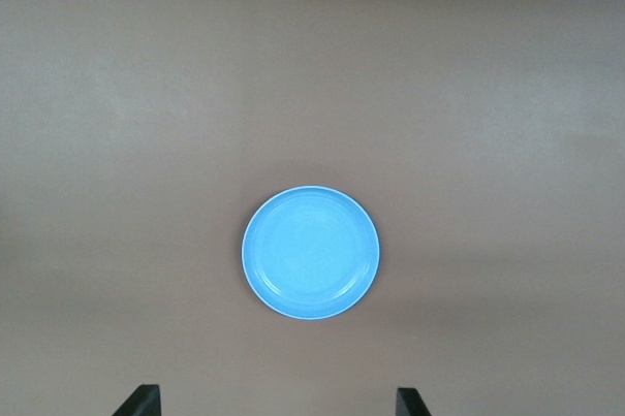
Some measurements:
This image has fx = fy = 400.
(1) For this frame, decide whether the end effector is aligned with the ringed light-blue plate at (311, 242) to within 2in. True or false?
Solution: true
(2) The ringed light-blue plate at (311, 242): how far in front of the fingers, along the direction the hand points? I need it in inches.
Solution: 17.1in
